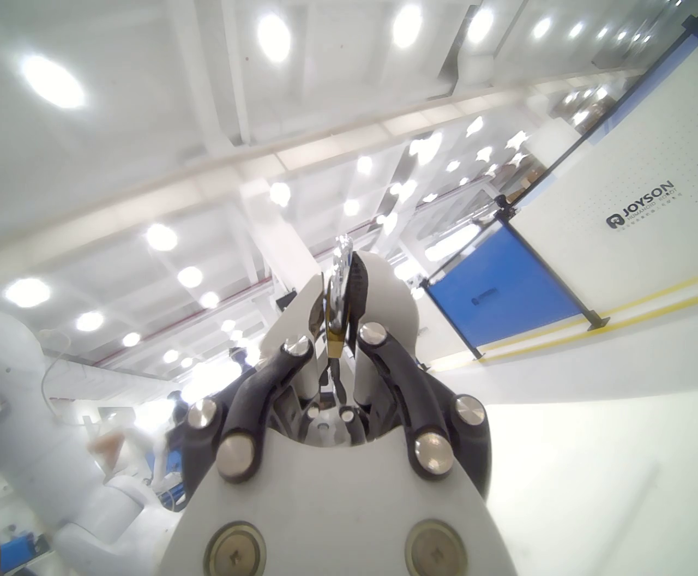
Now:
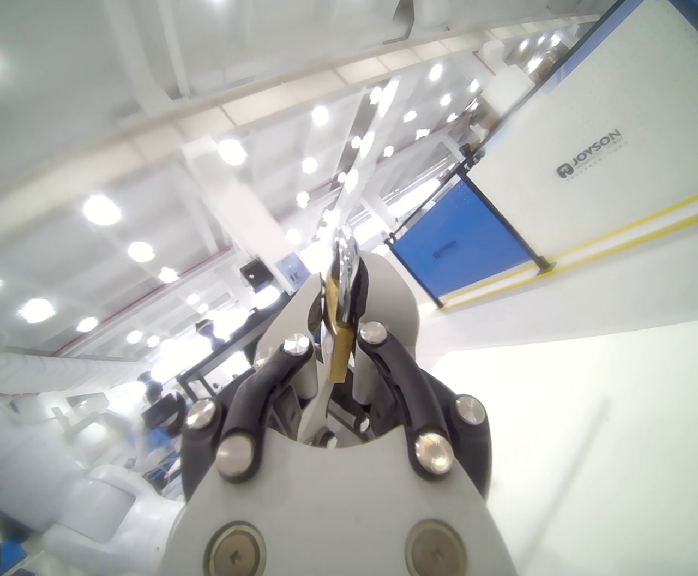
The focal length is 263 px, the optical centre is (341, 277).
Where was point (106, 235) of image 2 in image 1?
[161, 260]
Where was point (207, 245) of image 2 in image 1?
[248, 276]
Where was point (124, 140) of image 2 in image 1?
[190, 178]
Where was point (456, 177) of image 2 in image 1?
[497, 223]
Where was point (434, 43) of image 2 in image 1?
[477, 98]
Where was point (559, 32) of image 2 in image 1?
[606, 86]
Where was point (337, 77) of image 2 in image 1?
[382, 130]
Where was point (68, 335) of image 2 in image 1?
[112, 348]
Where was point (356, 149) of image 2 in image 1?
[396, 195]
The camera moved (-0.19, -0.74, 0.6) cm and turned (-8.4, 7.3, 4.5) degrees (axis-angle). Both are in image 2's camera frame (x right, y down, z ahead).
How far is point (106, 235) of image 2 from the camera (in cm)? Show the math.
In image 1: (161, 260)
Lens distortion: too large to triangulate
Depth ≈ 323.1 cm
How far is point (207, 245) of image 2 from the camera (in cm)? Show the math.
In image 1: (248, 276)
Lens distortion: small
With the camera's turn undone = (248, 276) rotated by (8.4, -7.3, -4.5) degrees = (206, 245)
Parallax in x = 206 - 207 = -1 px, too small to triangulate
Depth ≈ 473.5 cm
